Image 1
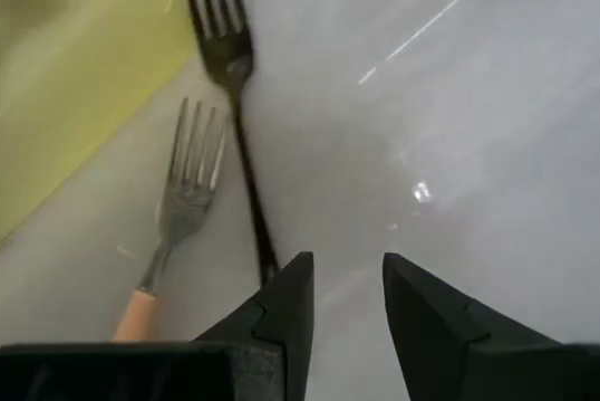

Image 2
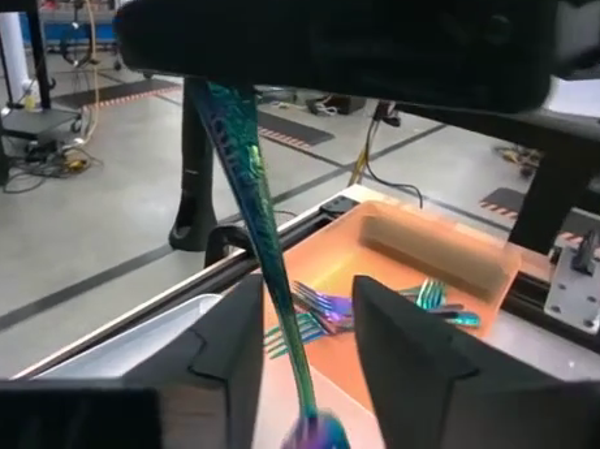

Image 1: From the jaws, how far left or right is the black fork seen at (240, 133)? left by 4.7 centimetres
